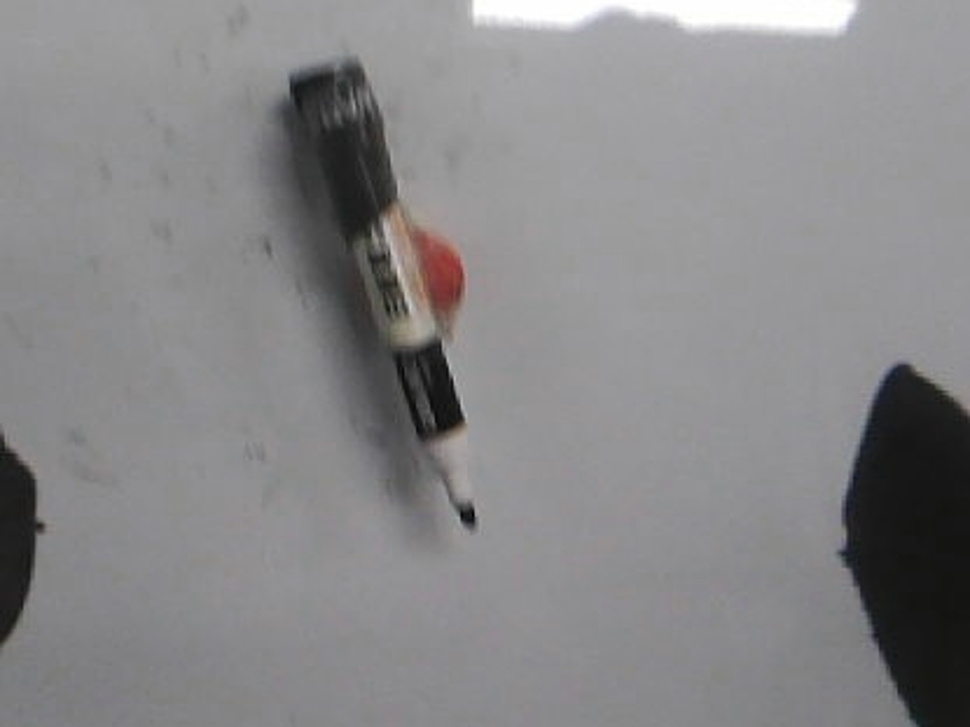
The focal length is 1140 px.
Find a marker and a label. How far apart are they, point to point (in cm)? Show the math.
Marker: pixel (333, 97), depth ≈ 30.4 cm
Label: pixel (384, 248), depth ≈ 30.9 cm
Offset across the image ≈ 4.3 cm
Depth offset = 30.9 − 30.4 = 0.5 cm
Total distance = √(offset across the image² + depth offset²) = √(4.3² + 0.5²) = 4.3 cm
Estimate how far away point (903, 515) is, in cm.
9.5
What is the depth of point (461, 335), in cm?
34.0
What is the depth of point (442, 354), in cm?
31.8
